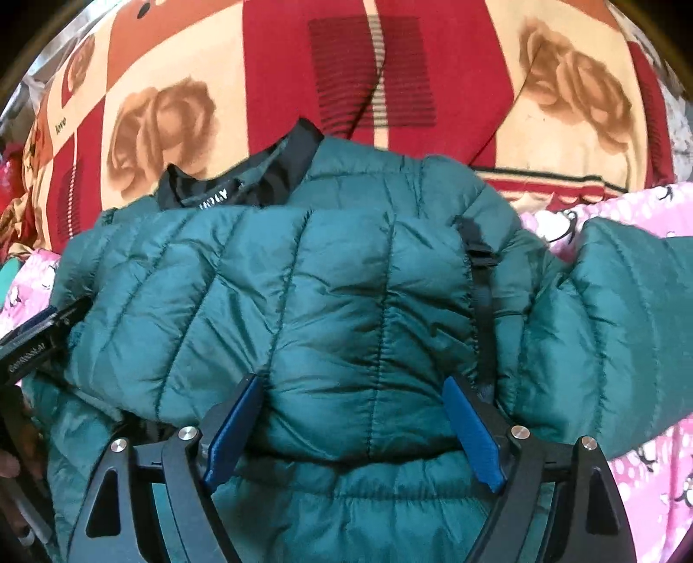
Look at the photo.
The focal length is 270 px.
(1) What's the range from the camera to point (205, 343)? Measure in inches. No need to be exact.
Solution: 4
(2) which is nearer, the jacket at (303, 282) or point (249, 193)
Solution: jacket at (303, 282)
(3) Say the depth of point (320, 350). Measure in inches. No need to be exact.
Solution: 4
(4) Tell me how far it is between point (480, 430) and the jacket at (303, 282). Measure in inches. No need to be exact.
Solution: 4
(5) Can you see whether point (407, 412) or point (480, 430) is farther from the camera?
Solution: point (407, 412)
